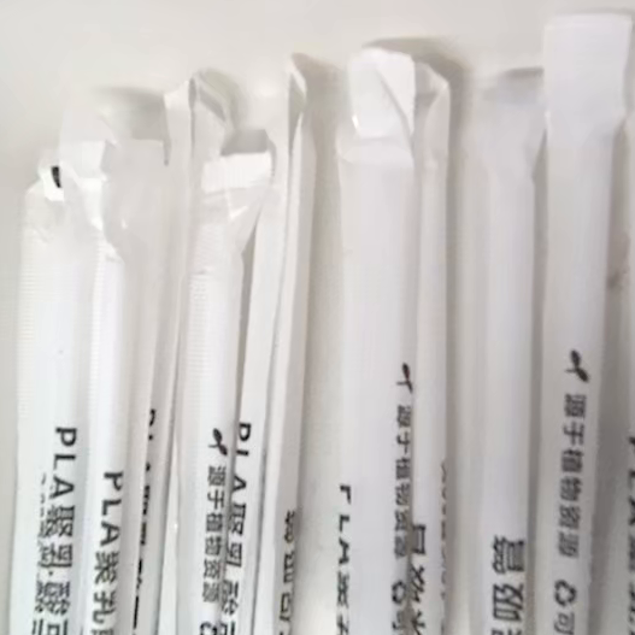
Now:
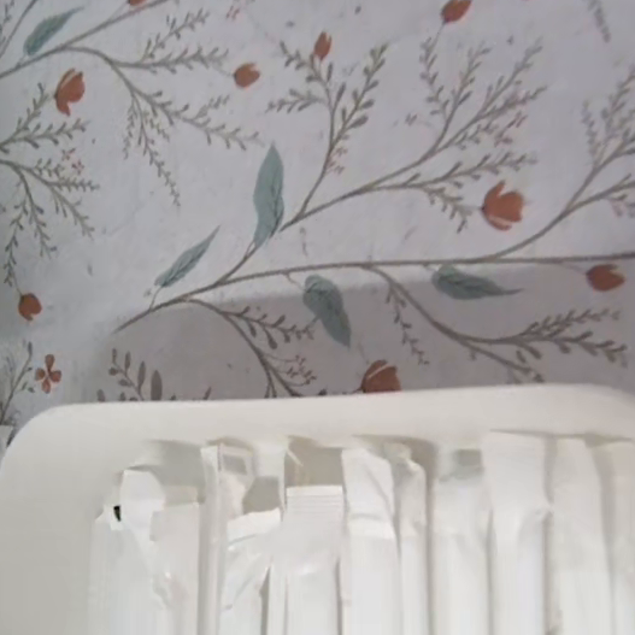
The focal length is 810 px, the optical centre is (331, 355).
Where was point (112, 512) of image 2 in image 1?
[50, 176]
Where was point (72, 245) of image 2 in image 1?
out of view
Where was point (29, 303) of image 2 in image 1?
out of view
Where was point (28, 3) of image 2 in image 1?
out of view
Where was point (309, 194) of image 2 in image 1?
out of view
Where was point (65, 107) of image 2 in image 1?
out of view
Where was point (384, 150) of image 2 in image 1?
out of view
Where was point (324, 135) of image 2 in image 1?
out of view
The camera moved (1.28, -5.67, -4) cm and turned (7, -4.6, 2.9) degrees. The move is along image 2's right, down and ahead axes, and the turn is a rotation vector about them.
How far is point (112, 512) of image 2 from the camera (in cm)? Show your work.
Match in image 1: (50, 176)
Lens distortion: small, but non-square pixels can throw off triangulation
Depth by eye ≈ 24.4 cm
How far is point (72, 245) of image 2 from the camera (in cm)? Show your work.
Match in image 1: out of view, so can't triangulate
Depth by eye ≈ 28.4 cm
